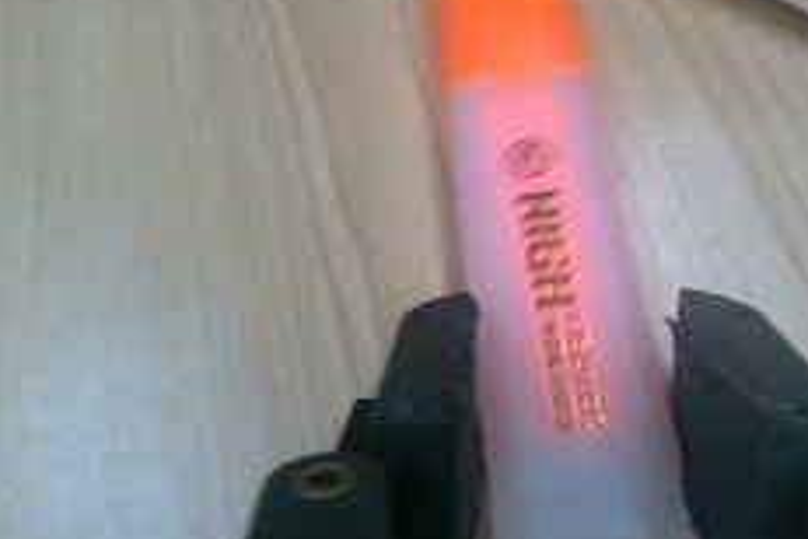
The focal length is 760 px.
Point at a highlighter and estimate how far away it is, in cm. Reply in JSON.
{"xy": [589, 537], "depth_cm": 8.1}
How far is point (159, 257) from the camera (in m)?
0.126
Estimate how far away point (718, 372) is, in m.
0.077
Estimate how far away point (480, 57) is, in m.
0.127
